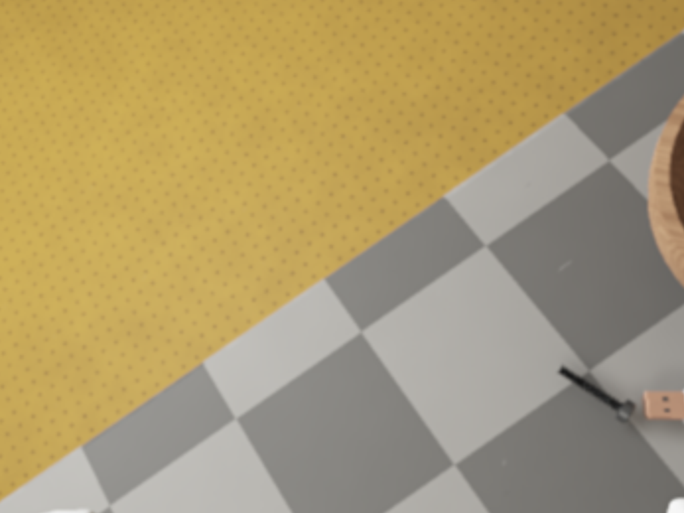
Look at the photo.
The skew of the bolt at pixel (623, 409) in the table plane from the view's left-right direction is 36 degrees.
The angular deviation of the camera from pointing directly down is 20 degrees.
